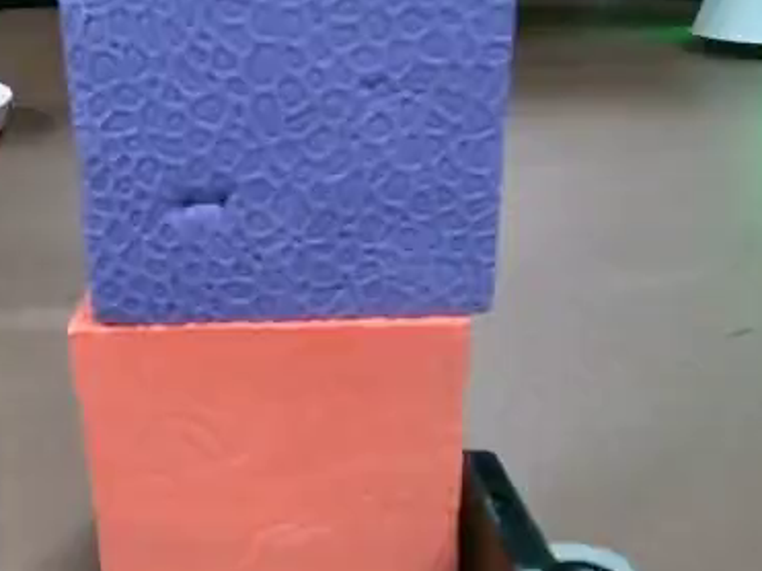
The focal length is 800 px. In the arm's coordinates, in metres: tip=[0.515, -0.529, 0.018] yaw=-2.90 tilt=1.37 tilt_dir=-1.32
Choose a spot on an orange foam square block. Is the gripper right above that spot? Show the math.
Orange foam square block: at (276, 463)
Going straight down, the gripper lands at: (233, 544)
Gap right in the image ≈ 0.011 m
Gap up in the image ≈ -0.024 m (measured parallel to the ground, though from here the point appears above the landing spot)
Image right, in the arm's axes = (cos(yaw), sin(yaw)) = (cos(-2.90), sin(-2.90)) = (-0.971, -0.239)
Image up, in the arm's axes = (-sin(yaw), cos(yaw)) = (0.239, -0.971)
Move = gap right × image right + gap up × image up = 0.011 × (-0.971, -0.239) + (-0.024) × (0.239, -0.971) = (-0.016, 0.021) m
New position = tip + move = (0.515, -0.529) + (-0.016, 0.021) = (0.499, -0.508) m
Distance to move = √((-0.016)² + 0.021²) = 0.026 m
Lined up (within 0.02 m)? 0.026 ≥ 0.02, so no
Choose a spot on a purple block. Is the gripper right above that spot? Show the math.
Purple block: at (290, 52)
Going straight down, the gripper lands at: (233, 544)
Gap right in the image ≈ 0.016 m
Gap up in the image ≈ -0.026 m (measured parallel to the ground, though from here the point appears above the landing spot)
Image right, in the arm's axes = (cos(yaw), sin(yaw)) = (cos(-2.90), sin(-2.90)) = (-0.971, -0.239)
Image up, in the arm's axes = (-sin(yaw), cos(yaw)) = (0.239, -0.971)
Move = gap right × image right + gap up × image up = 0.016 × (-0.971, -0.239) + (-0.026) × (0.239, -0.971) = (-0.022, 0.021) m
New position = tip + move = (0.515, -0.529) + (-0.022, 0.021) = (0.493, -0.508) m
Distance to move = √((-0.022)² + 0.021²) = 0.030 m
Lined up (within 0.02 m)? 0.030 ≥ 0.02, so no
